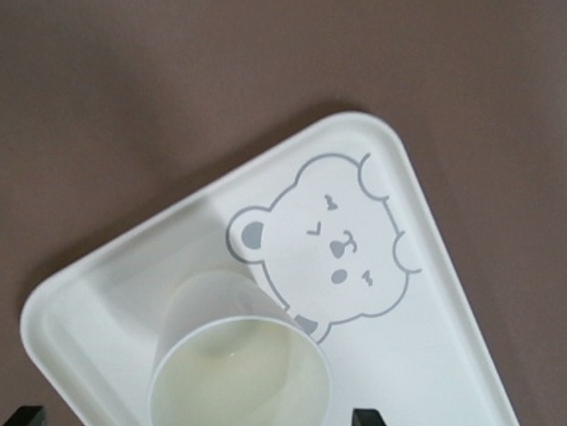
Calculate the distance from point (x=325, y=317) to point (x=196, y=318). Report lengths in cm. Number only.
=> 11.3
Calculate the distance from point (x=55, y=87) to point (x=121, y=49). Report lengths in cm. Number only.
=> 3.6
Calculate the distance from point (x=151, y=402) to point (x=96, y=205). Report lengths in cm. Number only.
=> 10.9
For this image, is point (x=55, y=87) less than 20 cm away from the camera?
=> No
